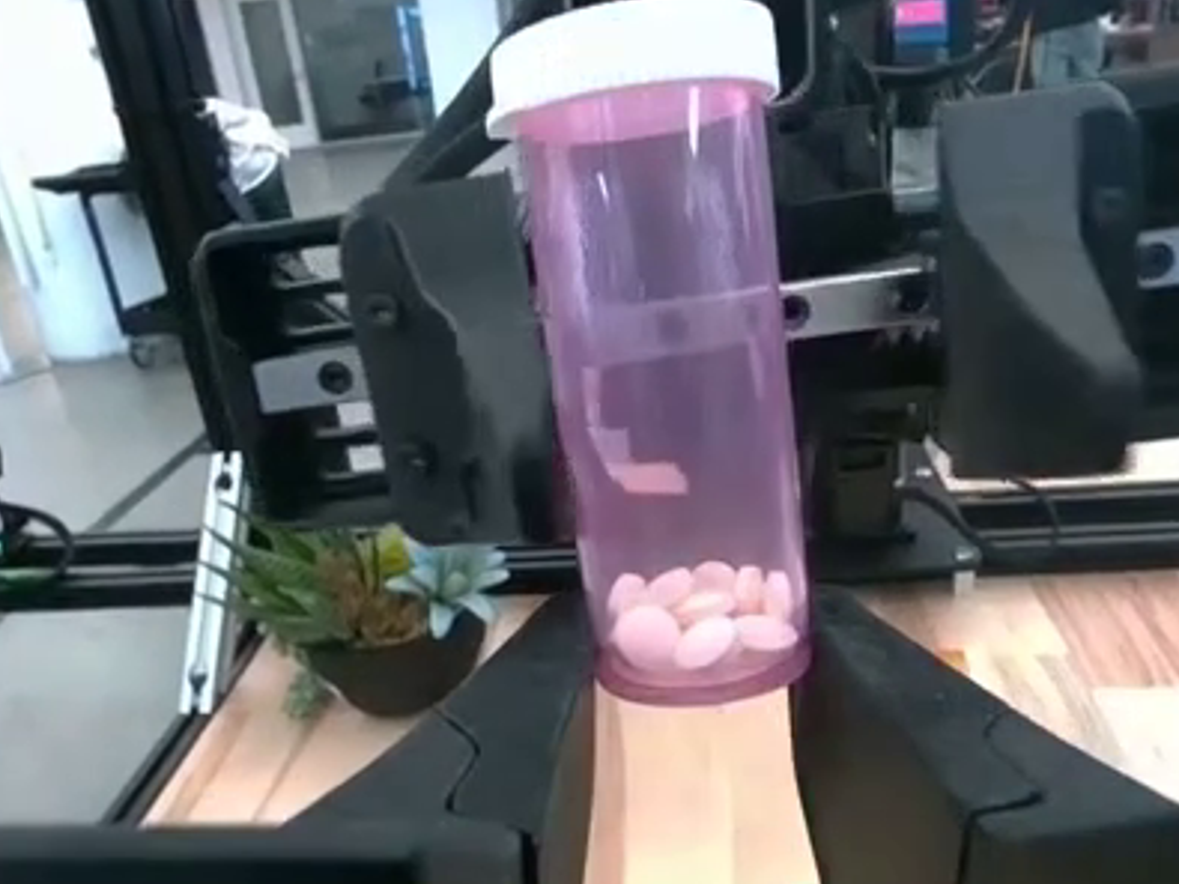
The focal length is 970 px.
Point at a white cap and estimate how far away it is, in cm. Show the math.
Location: (685, 34)
Endpoints: (492, 81), (774, 34)
Span in the image = √((774 - 492)² + (81 - 34)²) = 286 px
True span ≈ 2.7 cm
Depth = focal length · true span / span in the image = 970 · 2.7 / 286 = 9.2 cm
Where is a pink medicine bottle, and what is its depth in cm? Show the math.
Location: (631, 85)
Endpoints: (629, 0), (666, 704)
Span in the image = √((666 - 629)² + (704 - 0)²) = 705 px
True span ≈ 6.5 cm
Depth = focal length · true span / span in the image = 970 · 6.5 / 705 = 8.9 cm
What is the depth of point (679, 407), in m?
0.093
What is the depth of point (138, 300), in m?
4.033
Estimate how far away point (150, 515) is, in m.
2.737
